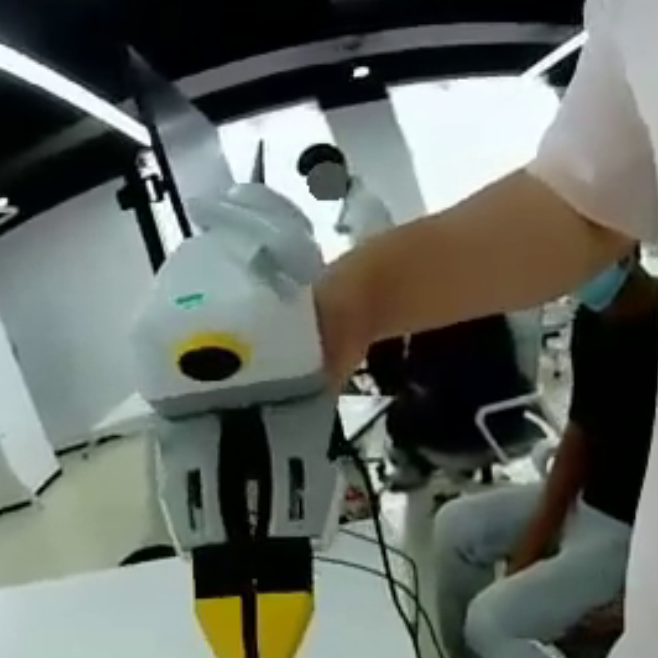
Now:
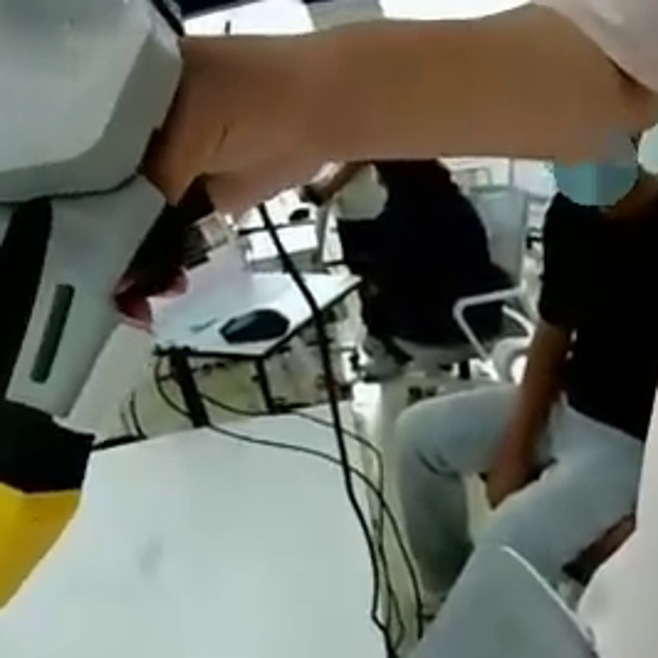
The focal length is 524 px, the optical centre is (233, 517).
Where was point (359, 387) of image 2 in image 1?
[386, 495]
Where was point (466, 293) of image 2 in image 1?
[487, 400]
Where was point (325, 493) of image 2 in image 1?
[374, 602]
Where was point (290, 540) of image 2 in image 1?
[339, 645]
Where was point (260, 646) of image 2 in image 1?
out of view
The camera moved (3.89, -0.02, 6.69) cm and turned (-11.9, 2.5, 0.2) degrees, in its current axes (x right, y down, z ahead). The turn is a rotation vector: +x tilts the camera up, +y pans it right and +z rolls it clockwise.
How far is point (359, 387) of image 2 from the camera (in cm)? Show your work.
Match in image 1: (386, 495)
Lens distortion: small
Corrected for the turn = (386, 495) rotated by (11.9, -2.5, -0.2) degrees = (365, 384)
Disparity in x = 365 − 359 = 6 px, too small to triangulate
Depth by eye ≈ 250.6 cm
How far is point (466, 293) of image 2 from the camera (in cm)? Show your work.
Match in image 1: (487, 400)
Lens distortion: too large to triangulate
Depth by eye ≈ 151.1 cm
